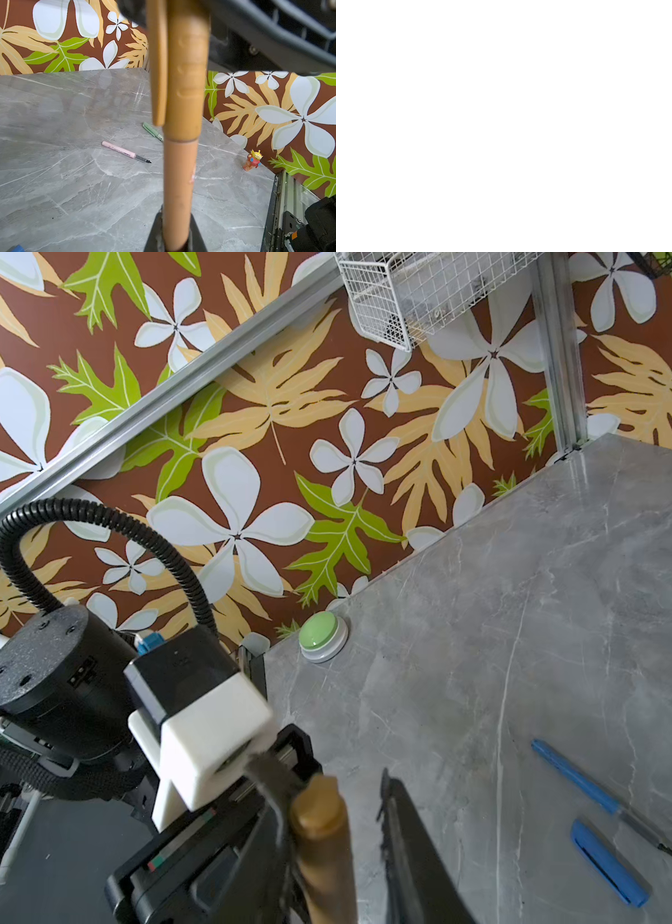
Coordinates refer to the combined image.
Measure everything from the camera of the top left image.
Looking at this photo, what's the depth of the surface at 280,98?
58.1cm
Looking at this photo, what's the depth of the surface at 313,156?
56.9cm
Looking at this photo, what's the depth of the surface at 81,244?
26.1cm
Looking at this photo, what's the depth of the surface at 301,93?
54.2cm
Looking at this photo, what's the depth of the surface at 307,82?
52.6cm
